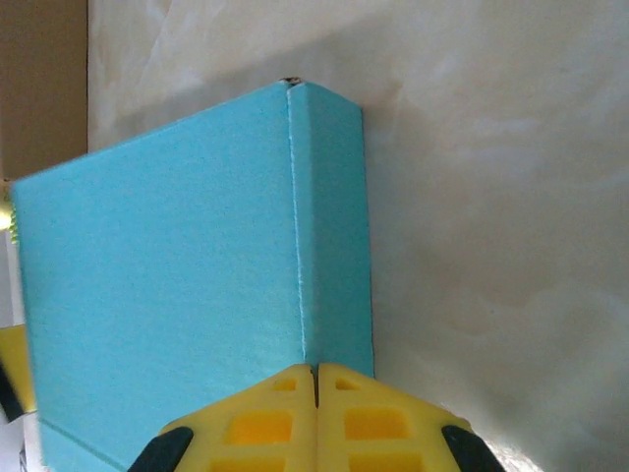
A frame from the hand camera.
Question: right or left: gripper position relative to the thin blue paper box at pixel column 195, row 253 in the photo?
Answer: right

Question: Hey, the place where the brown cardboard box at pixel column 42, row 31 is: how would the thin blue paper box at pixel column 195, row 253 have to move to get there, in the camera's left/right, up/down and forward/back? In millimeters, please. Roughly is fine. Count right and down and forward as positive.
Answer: [-143, -140, +137]

